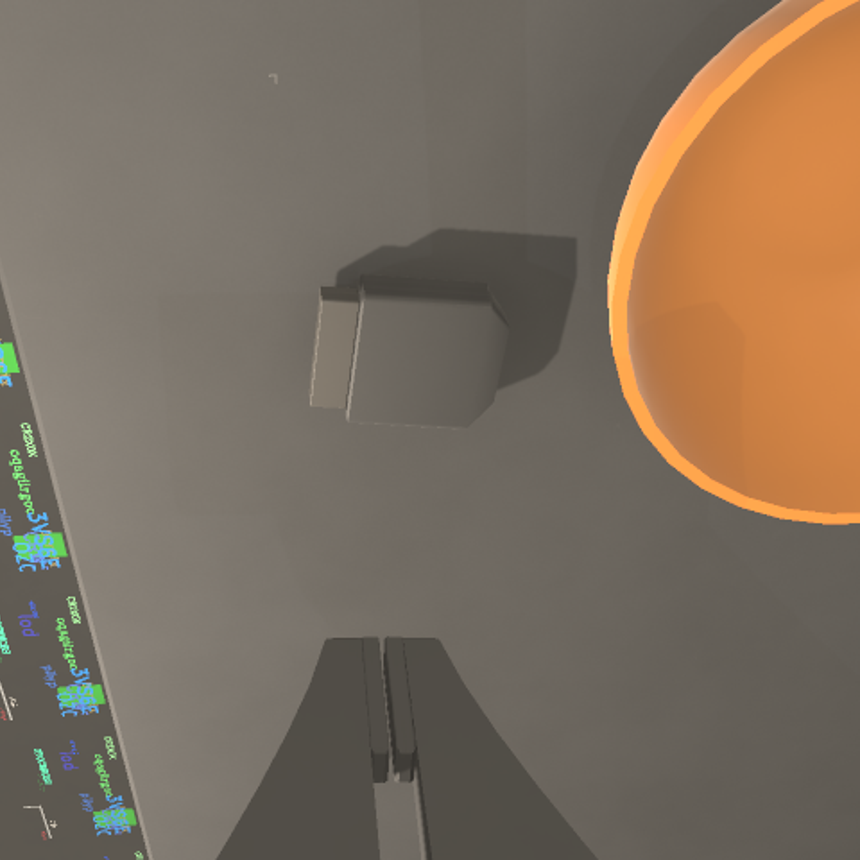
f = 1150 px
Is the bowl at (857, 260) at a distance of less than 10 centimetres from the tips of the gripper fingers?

no

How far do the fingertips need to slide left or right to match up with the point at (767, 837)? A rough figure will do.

right by 16 centimetres

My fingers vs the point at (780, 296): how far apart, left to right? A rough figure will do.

right by 11 centimetres

